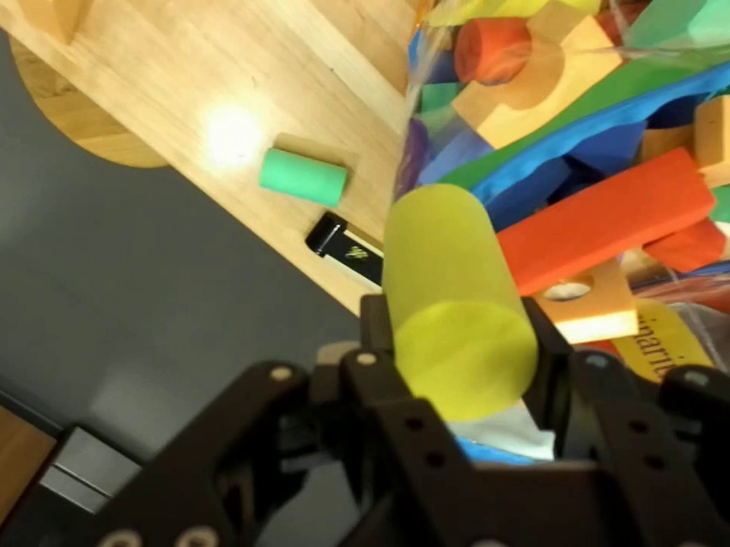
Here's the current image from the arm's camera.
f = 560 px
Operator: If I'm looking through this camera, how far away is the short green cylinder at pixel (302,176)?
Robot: about 48.7 centimetres
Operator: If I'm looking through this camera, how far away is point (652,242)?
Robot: about 39.8 centimetres
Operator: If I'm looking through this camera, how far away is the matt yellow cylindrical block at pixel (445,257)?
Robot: about 15.3 centimetres
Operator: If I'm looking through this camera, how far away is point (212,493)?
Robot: about 8.4 centimetres
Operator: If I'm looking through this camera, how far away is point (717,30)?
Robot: about 28.4 centimetres
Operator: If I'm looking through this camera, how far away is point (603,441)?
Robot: about 9.5 centimetres
